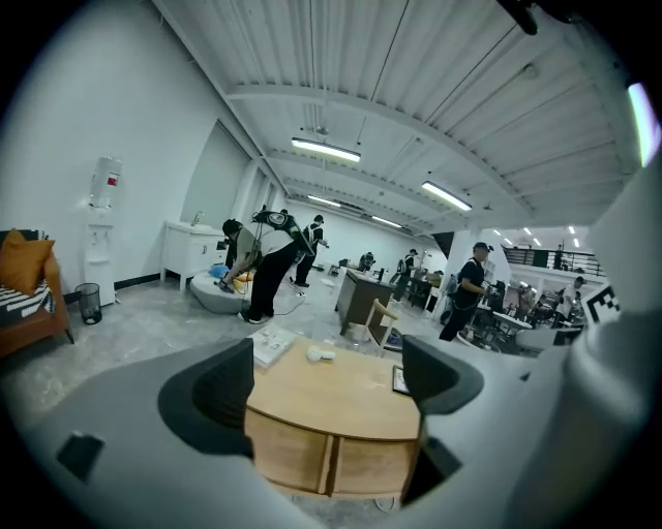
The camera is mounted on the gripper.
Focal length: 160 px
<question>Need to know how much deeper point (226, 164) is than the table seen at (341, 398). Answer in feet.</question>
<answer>Approximately 6.2 feet.</answer>
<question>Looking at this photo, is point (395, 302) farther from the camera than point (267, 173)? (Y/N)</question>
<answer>Y.</answer>
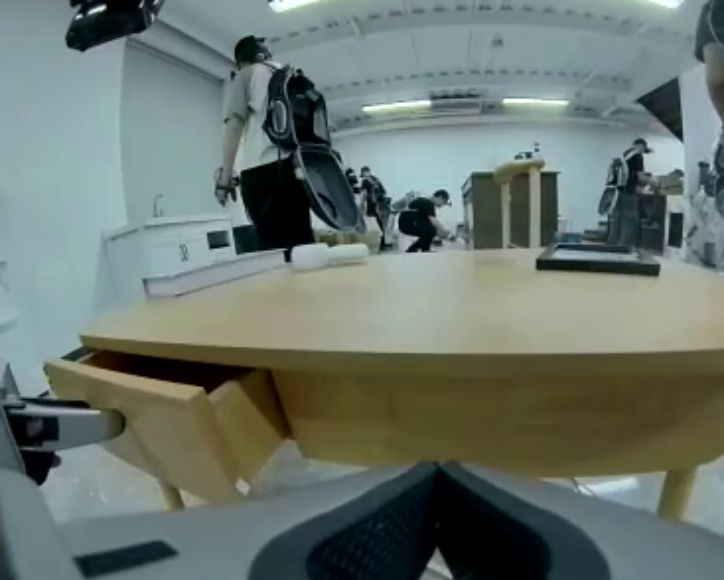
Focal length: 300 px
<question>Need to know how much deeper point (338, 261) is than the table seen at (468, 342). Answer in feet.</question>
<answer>Approximately 1.4 feet.</answer>
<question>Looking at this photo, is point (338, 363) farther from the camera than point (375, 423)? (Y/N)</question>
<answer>N.</answer>
